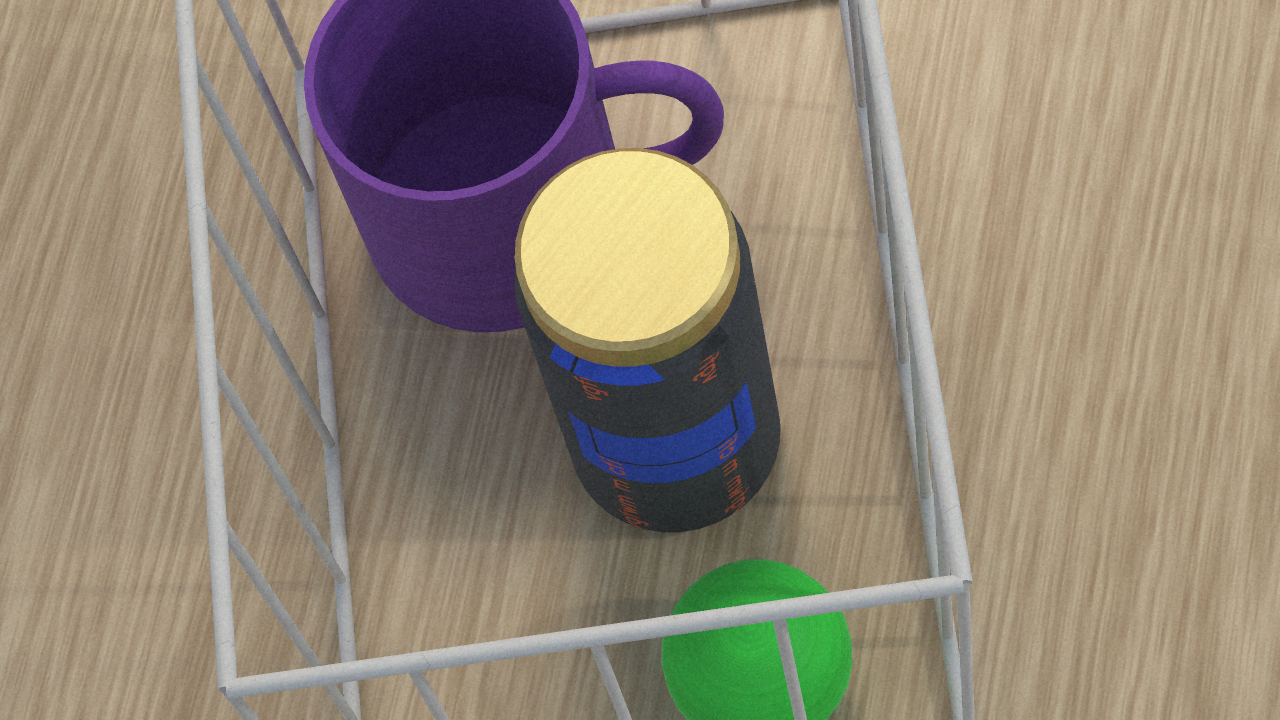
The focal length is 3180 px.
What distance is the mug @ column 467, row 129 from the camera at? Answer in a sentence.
From the lens, the mug @ column 467, row 129 is about 1.051 meters away.
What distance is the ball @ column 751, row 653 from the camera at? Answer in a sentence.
From the lens, the ball @ column 751, row 653 is about 0.915 meters away.
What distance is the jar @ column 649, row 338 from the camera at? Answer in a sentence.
From the lens, the jar @ column 649, row 338 is about 0.859 meters away.
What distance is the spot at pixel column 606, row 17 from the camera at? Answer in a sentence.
From the lens, the spot at pixel column 606, row 17 is about 1.060 meters away.
